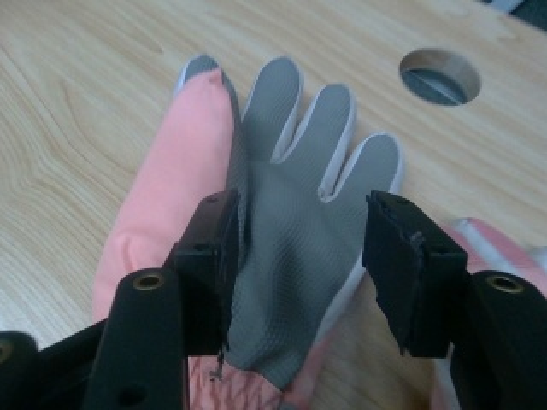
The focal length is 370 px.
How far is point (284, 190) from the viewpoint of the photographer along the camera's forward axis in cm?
14.8

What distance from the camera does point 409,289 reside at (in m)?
0.08

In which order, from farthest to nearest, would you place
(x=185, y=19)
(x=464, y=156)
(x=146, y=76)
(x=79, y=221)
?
(x=185, y=19)
(x=146, y=76)
(x=464, y=156)
(x=79, y=221)

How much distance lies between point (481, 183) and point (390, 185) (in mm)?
65

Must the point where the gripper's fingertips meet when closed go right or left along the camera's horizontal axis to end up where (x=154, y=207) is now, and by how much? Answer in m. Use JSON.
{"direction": "left", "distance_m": 0.046}

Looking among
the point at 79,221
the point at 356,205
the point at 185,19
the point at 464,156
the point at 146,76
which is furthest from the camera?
the point at 185,19

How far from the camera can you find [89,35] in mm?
237

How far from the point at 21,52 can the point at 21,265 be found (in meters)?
0.15

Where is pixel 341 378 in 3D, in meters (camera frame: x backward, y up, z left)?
(-0.148, -0.069, -0.027)

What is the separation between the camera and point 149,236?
0.11 meters

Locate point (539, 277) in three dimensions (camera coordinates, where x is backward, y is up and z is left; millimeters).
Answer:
(-138, -27, -98)

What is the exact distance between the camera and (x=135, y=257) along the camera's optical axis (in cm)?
10.8

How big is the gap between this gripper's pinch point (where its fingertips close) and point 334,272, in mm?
34

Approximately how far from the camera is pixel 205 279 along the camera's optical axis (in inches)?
2.90

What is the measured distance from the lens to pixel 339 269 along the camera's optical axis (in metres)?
0.14

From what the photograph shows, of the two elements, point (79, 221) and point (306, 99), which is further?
point (306, 99)

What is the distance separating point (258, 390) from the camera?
0.363 ft

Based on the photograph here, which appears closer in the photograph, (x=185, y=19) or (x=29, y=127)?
(x=29, y=127)

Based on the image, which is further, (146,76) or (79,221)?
(146,76)

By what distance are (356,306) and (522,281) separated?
0.321 ft

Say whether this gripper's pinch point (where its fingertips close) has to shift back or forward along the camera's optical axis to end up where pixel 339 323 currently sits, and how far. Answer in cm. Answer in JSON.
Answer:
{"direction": "forward", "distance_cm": 4.5}

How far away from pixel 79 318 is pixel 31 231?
2.02 inches

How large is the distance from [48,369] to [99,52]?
222 millimetres

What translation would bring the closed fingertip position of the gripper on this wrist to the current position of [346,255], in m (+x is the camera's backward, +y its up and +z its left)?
(-0.030, -0.011, -0.021)

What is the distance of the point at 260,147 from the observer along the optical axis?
16.3cm

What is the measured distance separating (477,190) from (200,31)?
19.1cm

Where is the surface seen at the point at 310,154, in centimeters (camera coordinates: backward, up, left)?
(-16.3, 2.2, -1.6)
